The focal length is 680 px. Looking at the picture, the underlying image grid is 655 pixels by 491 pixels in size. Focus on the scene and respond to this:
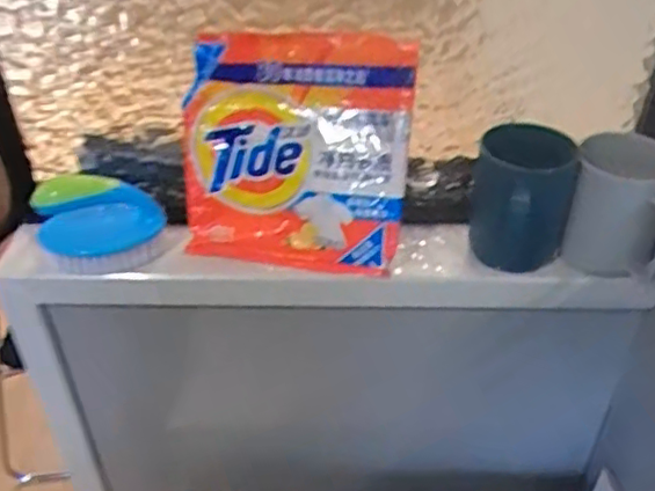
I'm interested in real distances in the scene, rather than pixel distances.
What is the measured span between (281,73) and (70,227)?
0.226 m

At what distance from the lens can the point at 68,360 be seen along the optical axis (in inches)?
25.93

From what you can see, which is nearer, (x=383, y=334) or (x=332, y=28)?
(x=332, y=28)

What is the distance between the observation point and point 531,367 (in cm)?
68.3

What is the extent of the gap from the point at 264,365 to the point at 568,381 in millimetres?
305

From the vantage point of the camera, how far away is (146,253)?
60.3cm

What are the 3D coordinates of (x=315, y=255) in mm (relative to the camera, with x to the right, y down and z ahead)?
(-10, 9, 594)

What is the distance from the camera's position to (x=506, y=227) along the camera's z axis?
1.782ft

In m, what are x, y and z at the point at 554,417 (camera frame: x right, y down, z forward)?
(0.241, 0.182, 0.725)

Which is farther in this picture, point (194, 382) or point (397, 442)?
point (397, 442)

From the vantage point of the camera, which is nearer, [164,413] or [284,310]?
[284,310]

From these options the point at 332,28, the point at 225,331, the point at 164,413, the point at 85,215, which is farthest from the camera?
the point at 164,413

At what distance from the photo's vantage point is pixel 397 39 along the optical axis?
52.5 cm

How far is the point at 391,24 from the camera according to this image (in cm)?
51.0

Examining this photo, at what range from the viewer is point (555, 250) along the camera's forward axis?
588 millimetres

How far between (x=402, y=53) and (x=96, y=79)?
236 millimetres

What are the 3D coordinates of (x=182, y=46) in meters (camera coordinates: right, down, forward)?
(-0.108, -0.148, 0.511)

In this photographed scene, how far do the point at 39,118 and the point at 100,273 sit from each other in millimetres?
138

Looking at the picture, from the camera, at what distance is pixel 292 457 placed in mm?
764

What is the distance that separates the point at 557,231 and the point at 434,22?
0.200m

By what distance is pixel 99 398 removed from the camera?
68.8cm

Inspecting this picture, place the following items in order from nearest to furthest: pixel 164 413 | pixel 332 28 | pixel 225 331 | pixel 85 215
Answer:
pixel 332 28
pixel 85 215
pixel 225 331
pixel 164 413

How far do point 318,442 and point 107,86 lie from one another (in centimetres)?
43.6
